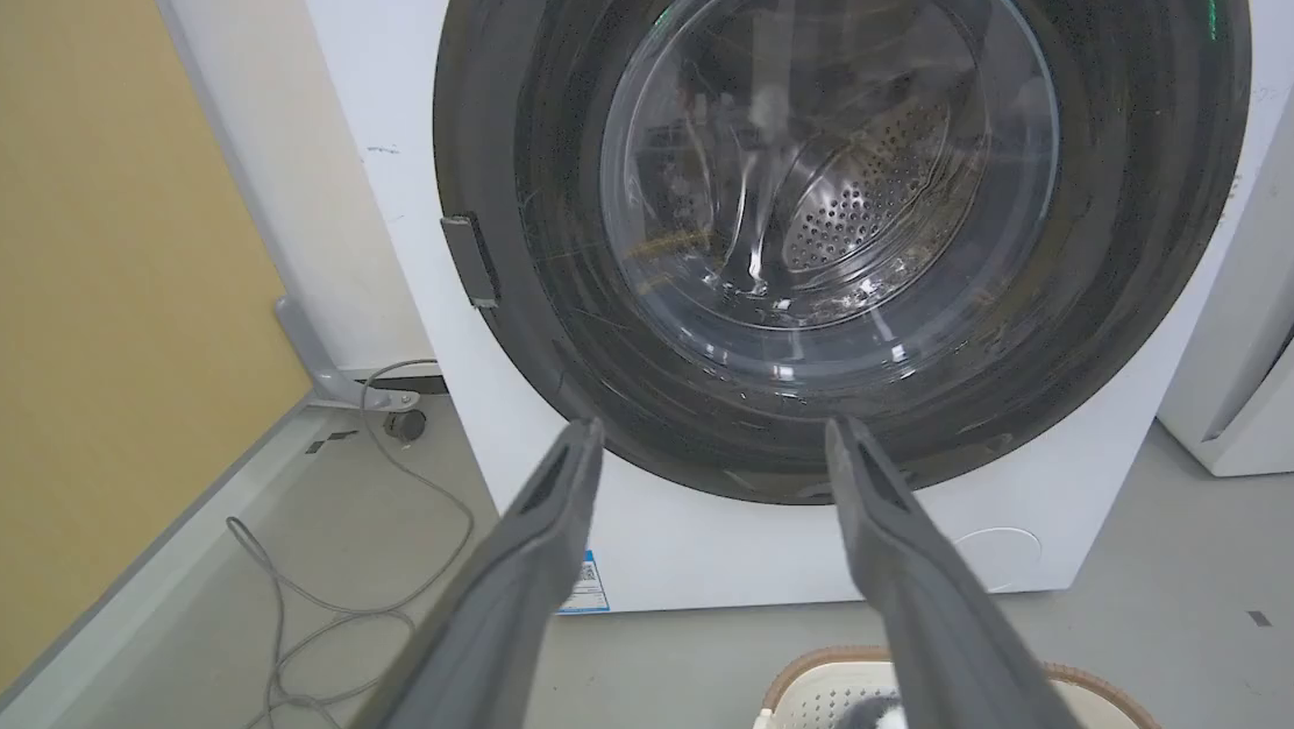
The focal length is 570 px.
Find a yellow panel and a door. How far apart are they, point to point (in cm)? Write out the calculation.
Yellow panel: pixel (105, 289), depth ≈ 65.5 cm
Door: pixel (546, 311), depth ≈ 39.3 cm
Offset in the image plane ≈ 64.1 cm
Depth offset = 65.5 - 39.3 = 26.2 cm
Distance = sqrt(offset in the image plane^2 + depth offset^2) = sqrt(64.1^2 + 26.2^2) = 69.2 cm
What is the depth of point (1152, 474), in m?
0.802
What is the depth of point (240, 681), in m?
0.644
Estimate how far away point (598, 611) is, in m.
0.647
